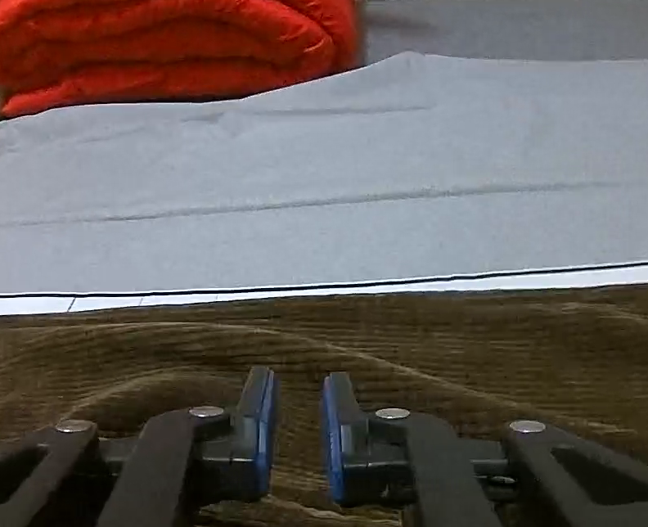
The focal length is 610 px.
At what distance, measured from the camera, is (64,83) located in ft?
2.81

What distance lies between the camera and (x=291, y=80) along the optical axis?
0.81m

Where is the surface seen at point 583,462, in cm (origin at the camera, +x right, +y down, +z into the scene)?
(3.8, 2.9, 8.0)

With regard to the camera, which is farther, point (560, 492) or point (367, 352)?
point (367, 352)

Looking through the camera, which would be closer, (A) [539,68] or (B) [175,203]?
(B) [175,203]

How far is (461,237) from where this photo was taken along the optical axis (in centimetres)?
50.7

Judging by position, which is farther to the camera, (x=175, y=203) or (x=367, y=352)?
(x=175, y=203)

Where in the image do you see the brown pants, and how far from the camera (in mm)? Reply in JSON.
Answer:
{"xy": [511, 371], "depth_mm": 369}

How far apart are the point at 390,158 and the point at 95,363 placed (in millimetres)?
367

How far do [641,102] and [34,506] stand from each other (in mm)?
794

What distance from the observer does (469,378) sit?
0.37 m

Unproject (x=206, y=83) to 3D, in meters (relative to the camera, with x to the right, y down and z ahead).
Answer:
(-0.164, -0.251, 0.821)

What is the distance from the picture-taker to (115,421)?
1.182 ft

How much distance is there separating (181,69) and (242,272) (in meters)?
0.45

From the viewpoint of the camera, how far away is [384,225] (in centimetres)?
53.6

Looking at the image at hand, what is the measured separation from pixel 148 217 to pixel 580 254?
16.12 inches

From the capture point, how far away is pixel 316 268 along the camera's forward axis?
498 mm

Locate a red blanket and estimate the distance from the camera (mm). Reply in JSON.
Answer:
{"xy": [176, 20], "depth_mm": 764}

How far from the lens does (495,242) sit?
49.5 cm
